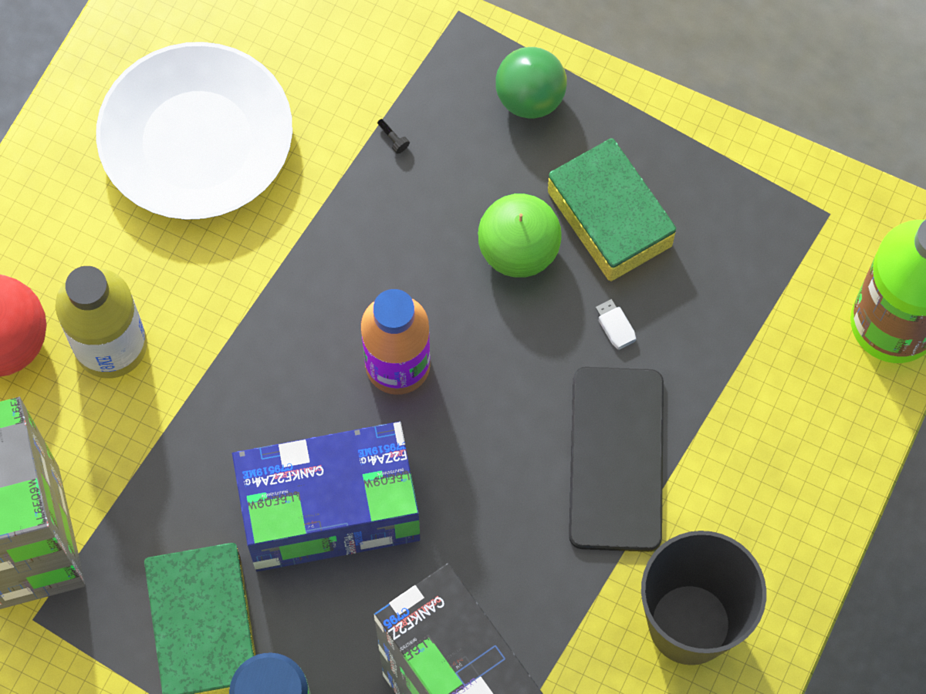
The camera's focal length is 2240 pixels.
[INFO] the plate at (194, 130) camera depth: 179 cm.
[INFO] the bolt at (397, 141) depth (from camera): 178 cm.
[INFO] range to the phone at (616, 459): 169 cm.
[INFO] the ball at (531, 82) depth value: 175 cm.
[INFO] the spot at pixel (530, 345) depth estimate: 173 cm.
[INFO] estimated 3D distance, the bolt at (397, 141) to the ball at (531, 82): 12 cm.
